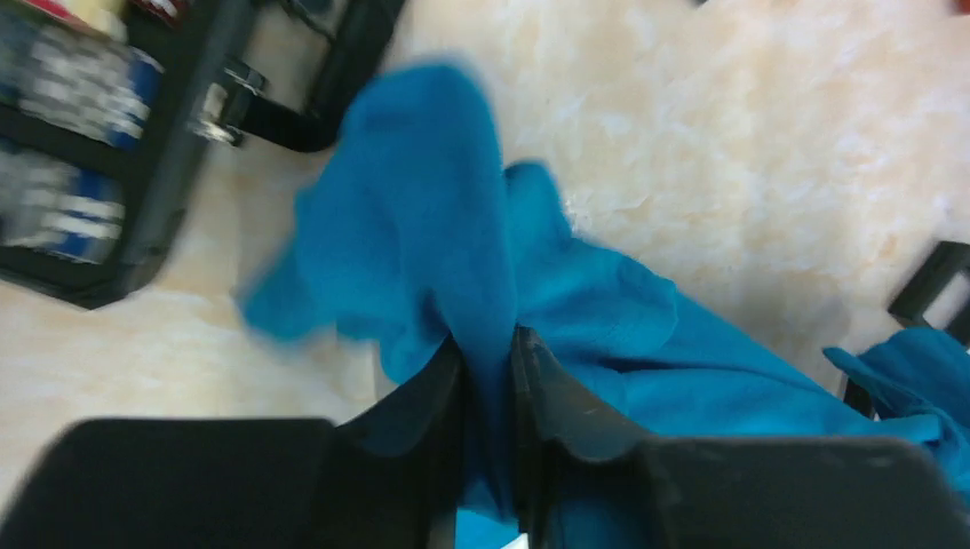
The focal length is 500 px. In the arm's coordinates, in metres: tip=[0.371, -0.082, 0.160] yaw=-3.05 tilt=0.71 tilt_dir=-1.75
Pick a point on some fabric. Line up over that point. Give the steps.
Fabric: at (429, 283)
Where the gripper would land: (435, 262)
Gap right in the image ~ -0.019 m
Gap up in the image ~ 0.018 m (measured parallel to the ground, though from here the point appears below the landing spot)
Image right, in the arm's axes = (cos(yaw), sin(yaw)) = (cos(-3.05), sin(-3.05)) = (-0.996, -0.091)
Image up, in the arm's axes = (-sin(yaw), cos(yaw)) = (0.091, -0.996)
Move = gap right * image right + gap up * image up = -0.019 * (-0.996, -0.091) + 0.018 * (0.091, -0.996) = (0.021, -0.016) m
New position = tip + move = (0.371, -0.082) + (0.021, -0.016) = (0.392, -0.098) m
Distance to move = sqrt(0.021**2 + (-0.016)**2) = 0.026 m
Lined up before the move (within 0.02 m)? 0.026 >= 0.02, so no
